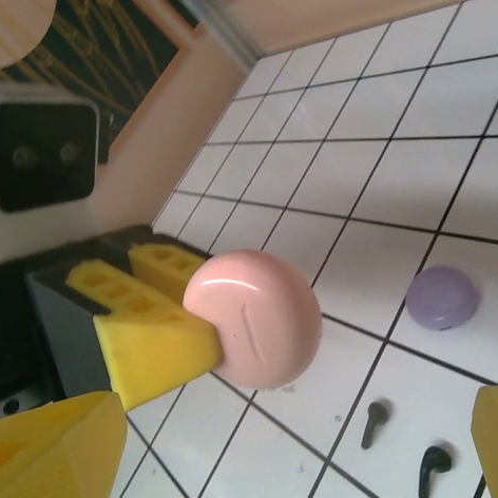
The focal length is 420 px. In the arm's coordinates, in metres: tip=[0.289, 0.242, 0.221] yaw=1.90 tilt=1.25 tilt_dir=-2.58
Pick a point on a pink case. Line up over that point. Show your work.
Pink case: at (252, 315)
Where the gripper would land: right of the image
Error right in the image ~ -0.020 m
Error up in the image ~ 0.035 m
Image right, in the arm's axes = (cos(yaw), sin(yaw)) = (cos(1.90), sin(1.90)) = (-0.323, 0.946)
Image up, in the arm's axes = (-sin(yaw), cos(yaw)) = (-0.946, -0.323)
Move = error right * image right + error up * image up = -0.020 * (-0.323, 0.946) + 0.035 * (-0.946, -0.323) = (-0.027, -0.030) m
New position = tip + move = (0.289, 0.242) + (-0.027, -0.030) = (0.262, 0.212) m
Distance to move = sqrt((-0.027)**2 + (-0.030)**2) = 0.040 m
Already lined up (within 0.02 m)? 0.040 >= 0.02, so no
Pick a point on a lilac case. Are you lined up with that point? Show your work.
Lilac case: at (441, 299)
Where the gripper would land: right of the image
Error right in the image ~ -0.003 m
Error up in the image ~ 0.133 m
Image right, in the arm's axes = (cos(yaw), sin(yaw)) = (cos(1.90), sin(1.90)) = (-0.323, 0.946)
Image up, in the arm's axes = (-sin(yaw), cos(yaw)) = (-0.946, -0.323)
Move = error right * image right + error up * image up = -0.003 * (-0.323, 0.946) + 0.133 * (-0.946, -0.323) = (-0.125, -0.046) m
New position = tip + move = (0.289, 0.242) + (-0.125, -0.046) = (0.164, 0.196) m
Distance to move = sqrt((-0.125)**2 + (-0.046)**2) = 0.133 m
Lined up (within 0.02 m)? 0.133 >= 0.02, so no
